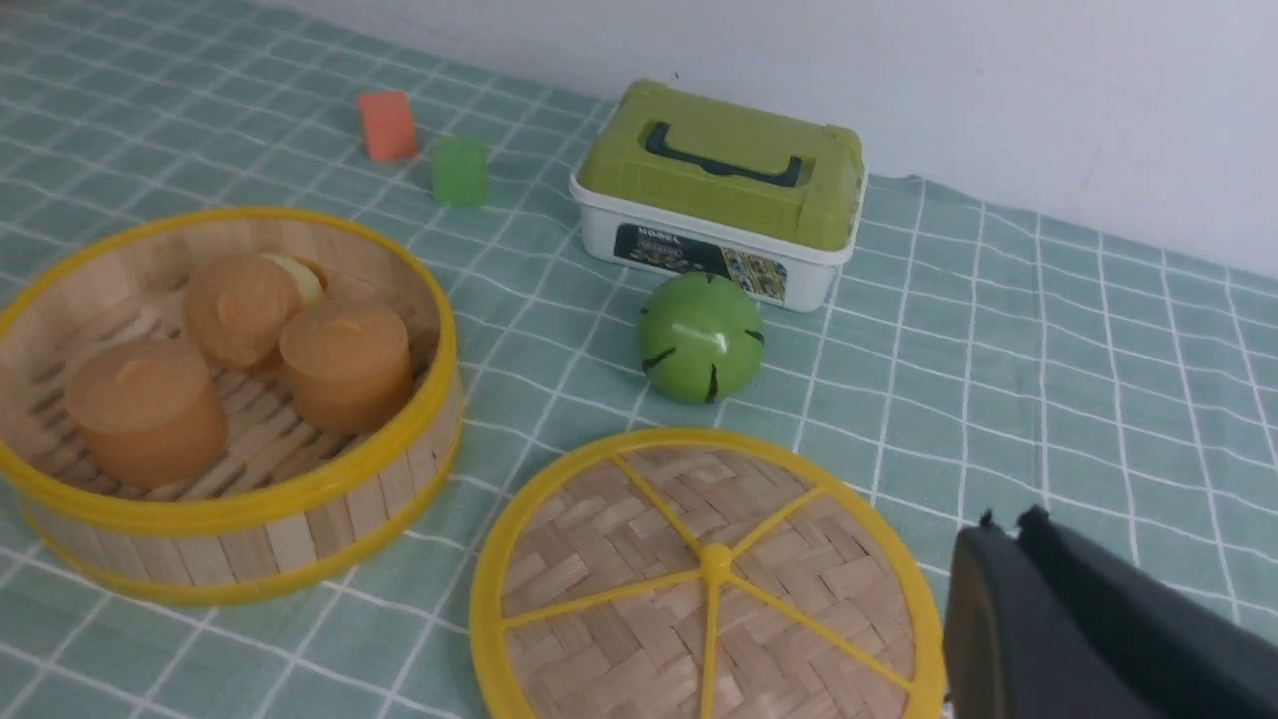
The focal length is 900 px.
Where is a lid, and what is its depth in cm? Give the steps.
Pixel: (716, 161)
Edge pixels: (604, 130), (858, 196)
Size in pixels = √((858 - 604)² + (196 - 130)²) = 262 px
Physical size ≈ 18.0 cm
Depth = focal length × physical size / size in pixels = 900 × 18.0 / 262 = 61.8 cm
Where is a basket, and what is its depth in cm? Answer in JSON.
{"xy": [308, 497], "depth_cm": 41.1}
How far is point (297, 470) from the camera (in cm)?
46.3
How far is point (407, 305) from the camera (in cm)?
53.9
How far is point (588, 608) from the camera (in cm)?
41.9
